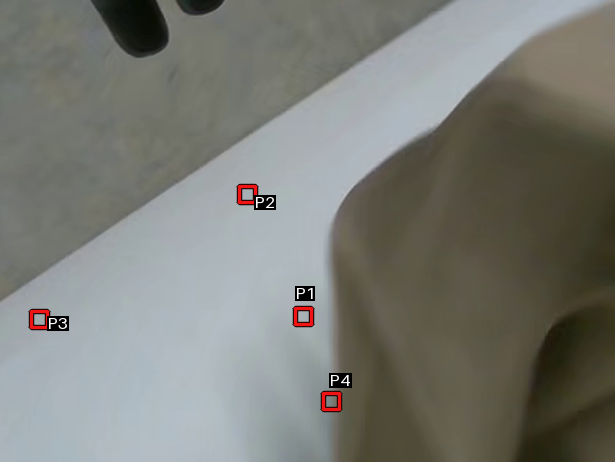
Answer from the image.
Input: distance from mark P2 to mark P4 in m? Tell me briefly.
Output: Estimated: 0.296 m.
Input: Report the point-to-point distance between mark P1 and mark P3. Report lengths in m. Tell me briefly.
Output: My estimate is 0.325 m.
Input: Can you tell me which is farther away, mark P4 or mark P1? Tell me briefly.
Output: Mark P1 is further away.
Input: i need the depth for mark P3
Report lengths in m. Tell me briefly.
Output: 0.579 m, roughly.
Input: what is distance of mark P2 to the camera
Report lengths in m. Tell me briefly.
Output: Roughly 0.556 m.
